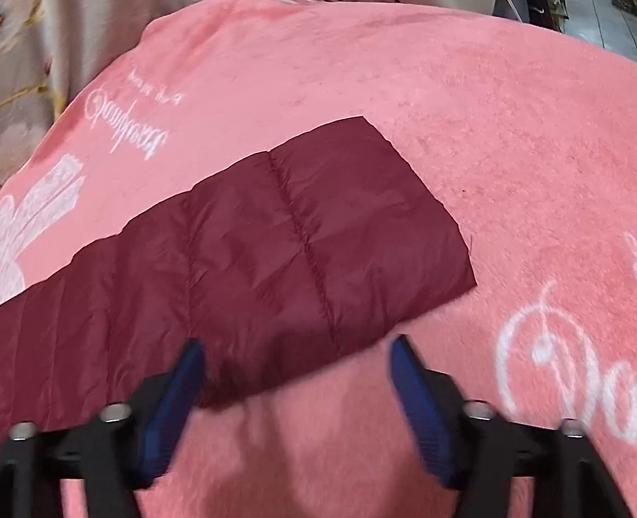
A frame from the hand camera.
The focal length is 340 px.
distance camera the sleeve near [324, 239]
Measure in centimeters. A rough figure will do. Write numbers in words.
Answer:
sixteen centimetres
